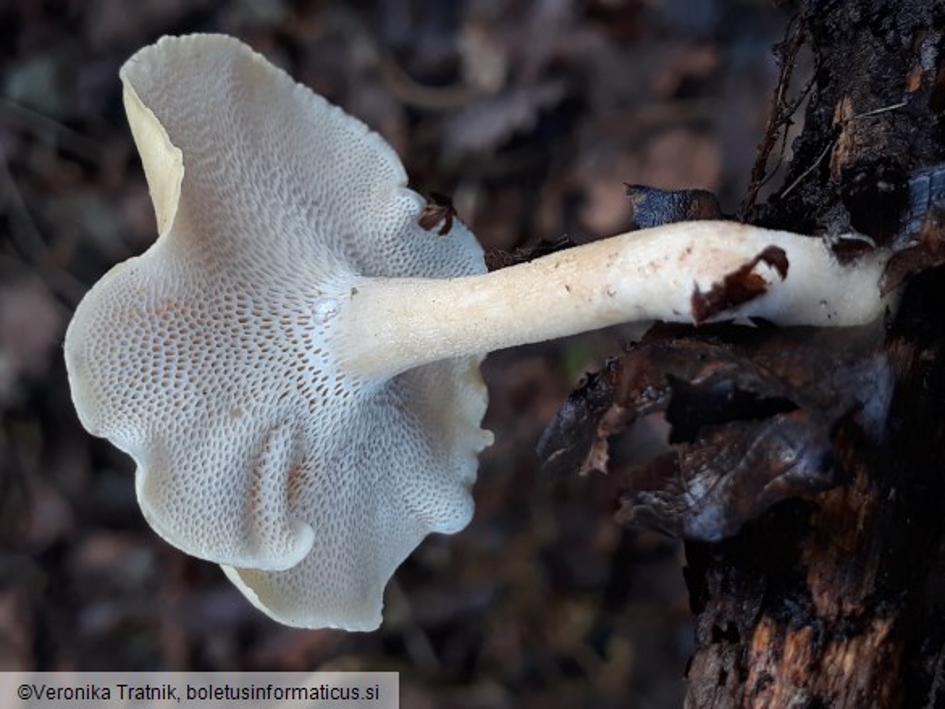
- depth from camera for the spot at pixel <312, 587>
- 18.6 cm.
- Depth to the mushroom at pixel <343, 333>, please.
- 17.3 cm.
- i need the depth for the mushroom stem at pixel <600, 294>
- 15.4 cm.
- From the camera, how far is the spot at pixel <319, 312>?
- 17.4 cm.
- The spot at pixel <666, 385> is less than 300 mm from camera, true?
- Yes.
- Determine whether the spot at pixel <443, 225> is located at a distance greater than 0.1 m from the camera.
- Yes.
